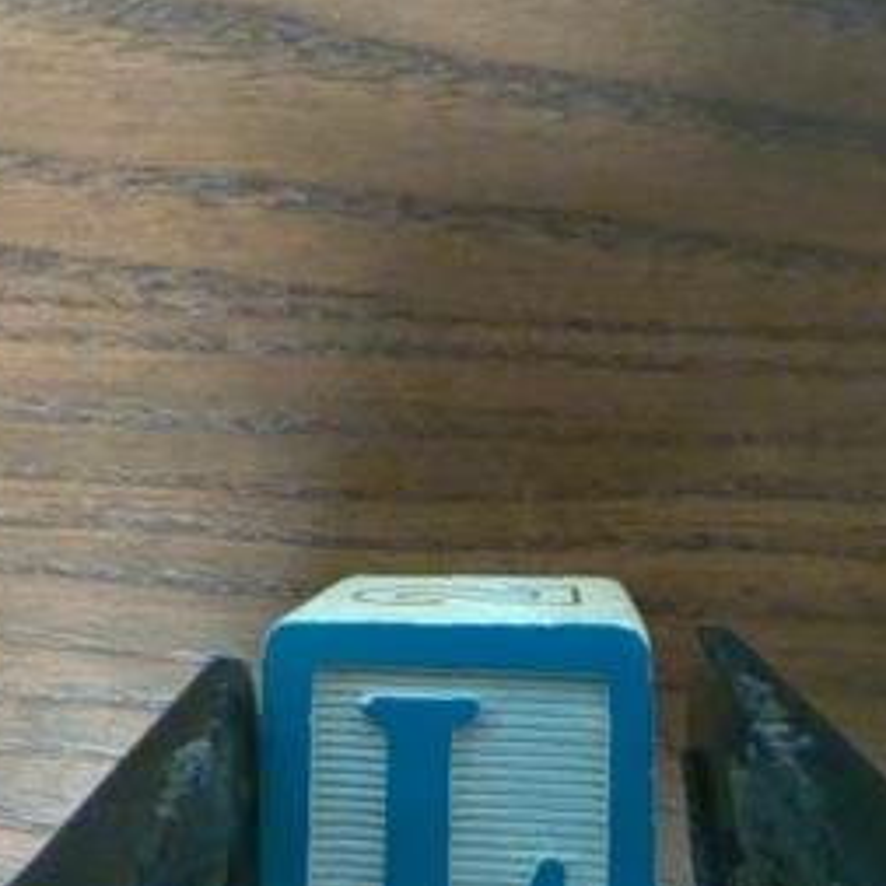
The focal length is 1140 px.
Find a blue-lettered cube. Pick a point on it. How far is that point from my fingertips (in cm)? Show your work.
Where the fingertips would meet: pixel (437, 747), depth: about 9.5 cm
Blue-lettered cube: pixel (457, 684), depth: about 8.4 cm
Forward = object depth - fingertip depth = 8.4 - 9.5 = -1.1 cm
Right of the fingertips: about 0.1 cm
Down from the fingertips: about -0.9 cm
Distance = sqrt(forward^2 + right^2 + down^2) = sqrt((-1.1)^2 + 0.1^2 + (-0.9)^2) = 1.4 cm
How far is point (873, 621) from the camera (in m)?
0.11
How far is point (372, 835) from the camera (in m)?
0.08
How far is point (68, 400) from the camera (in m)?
0.12
